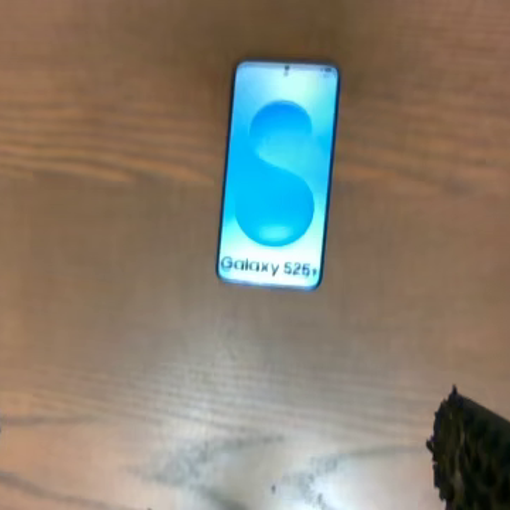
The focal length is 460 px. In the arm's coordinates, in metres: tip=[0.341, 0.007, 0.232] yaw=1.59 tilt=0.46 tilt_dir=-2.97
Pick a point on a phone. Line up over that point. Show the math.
Phone: at (278, 173)
Going straight down, the gripper lands at: (240, 300)
Gap right in the picture ≈ 0.027 m
Gap up in the picture ≈ 0.091 m
Picture right, in the arm's axes = (cos(yaw), sin(yaw)) = (cos(1.59), sin(1.59)) = (-0.019, 1.000)
Picture up, in the arm's axes = (-sin(yaw), cos(yaw)) = (-1.000, -0.019)
Move = gap right × picture right + gap up × picture up = 0.027 × (-0.019, 1.000) + 0.091 × (-1.000, -0.019) = (-0.092, 0.025) m
Target = tip + move = (0.341, 0.007) + (-0.092, 0.025) = (0.249, 0.032) m
Length of the move = √((-0.092)² + 0.025²) = 0.095 m
Lined up before moving (within 0.02 m)? 0.095 ≥ 0.02, so no
